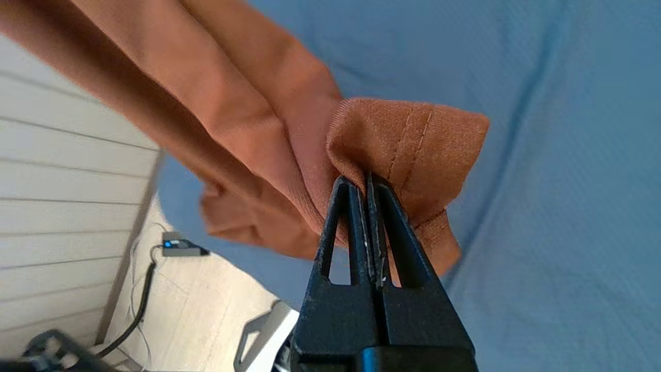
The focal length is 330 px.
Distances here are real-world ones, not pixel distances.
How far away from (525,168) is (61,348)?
743 millimetres

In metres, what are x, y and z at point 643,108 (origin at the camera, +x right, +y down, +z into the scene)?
(0.313, -0.078, 0.330)

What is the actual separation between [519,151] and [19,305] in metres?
1.781

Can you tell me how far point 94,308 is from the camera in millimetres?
1558

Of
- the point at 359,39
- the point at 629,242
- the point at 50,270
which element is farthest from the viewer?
the point at 50,270

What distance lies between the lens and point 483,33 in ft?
1.325

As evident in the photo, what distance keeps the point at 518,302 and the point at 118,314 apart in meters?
1.837

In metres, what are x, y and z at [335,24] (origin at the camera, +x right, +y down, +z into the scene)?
(0.005, -0.246, 0.503)

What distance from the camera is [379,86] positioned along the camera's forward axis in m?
0.458

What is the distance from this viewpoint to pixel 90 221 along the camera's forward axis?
1.370 m

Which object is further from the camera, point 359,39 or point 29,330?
point 29,330

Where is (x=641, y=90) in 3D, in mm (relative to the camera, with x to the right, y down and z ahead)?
(312, -96, 332)

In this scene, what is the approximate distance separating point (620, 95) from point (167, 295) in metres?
1.642

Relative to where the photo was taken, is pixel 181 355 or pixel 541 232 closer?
pixel 541 232

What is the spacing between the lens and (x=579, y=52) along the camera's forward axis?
357 mm

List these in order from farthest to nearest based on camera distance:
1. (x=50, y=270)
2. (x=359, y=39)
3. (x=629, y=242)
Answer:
1. (x=50, y=270)
2. (x=359, y=39)
3. (x=629, y=242)

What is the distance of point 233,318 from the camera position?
1.293 m

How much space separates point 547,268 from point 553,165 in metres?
0.114

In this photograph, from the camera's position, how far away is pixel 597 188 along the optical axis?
1.120 feet

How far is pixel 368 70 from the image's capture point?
46.9 centimetres

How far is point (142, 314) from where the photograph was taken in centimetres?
152.7

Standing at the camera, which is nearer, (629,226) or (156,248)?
(629,226)

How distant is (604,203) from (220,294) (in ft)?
4.299
